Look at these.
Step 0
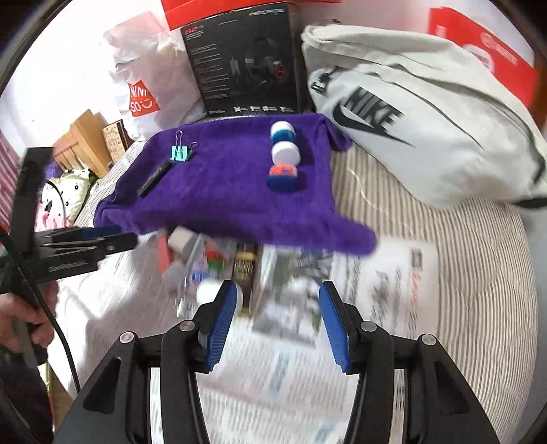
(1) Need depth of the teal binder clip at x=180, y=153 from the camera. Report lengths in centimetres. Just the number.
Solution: 31.8
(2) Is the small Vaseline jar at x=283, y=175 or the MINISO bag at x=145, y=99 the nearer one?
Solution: small Vaseline jar
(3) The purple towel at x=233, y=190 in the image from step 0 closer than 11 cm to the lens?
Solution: no
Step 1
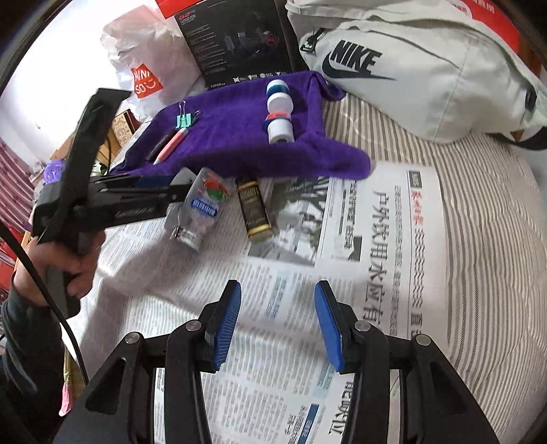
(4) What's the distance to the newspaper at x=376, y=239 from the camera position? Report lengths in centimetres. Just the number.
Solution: 16.2
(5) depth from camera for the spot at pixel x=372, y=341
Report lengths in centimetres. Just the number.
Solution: 6.5
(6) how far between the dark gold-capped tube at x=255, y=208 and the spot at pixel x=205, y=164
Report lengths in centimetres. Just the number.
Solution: 8.6
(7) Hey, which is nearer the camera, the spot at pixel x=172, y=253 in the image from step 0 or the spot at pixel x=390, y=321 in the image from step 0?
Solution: spot at pixel x=390, y=321 in the image from step 0
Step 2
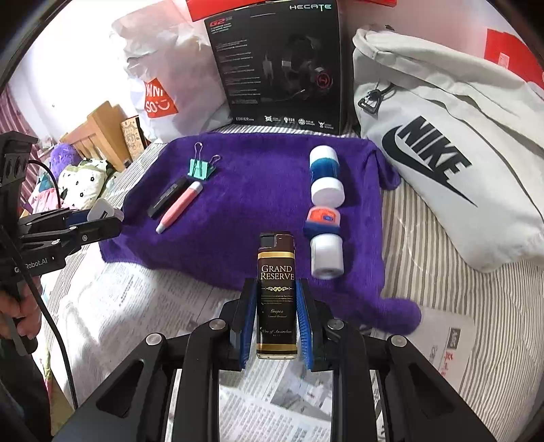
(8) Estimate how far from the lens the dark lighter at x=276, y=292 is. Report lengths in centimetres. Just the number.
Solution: 11.6
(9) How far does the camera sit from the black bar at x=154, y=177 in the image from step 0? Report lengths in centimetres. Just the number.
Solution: 29.8
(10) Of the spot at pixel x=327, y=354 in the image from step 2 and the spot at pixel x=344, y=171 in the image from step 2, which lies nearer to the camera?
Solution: spot at pixel x=327, y=354 in the image from step 2
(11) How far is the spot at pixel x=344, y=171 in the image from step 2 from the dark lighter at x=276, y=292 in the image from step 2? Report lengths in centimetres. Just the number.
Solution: 19.6
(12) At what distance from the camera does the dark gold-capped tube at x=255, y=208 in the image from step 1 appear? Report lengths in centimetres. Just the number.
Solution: 19.6
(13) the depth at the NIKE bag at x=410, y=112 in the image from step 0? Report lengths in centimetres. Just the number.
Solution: 17.2
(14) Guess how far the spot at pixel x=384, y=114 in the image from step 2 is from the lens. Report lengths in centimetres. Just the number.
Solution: 21.4
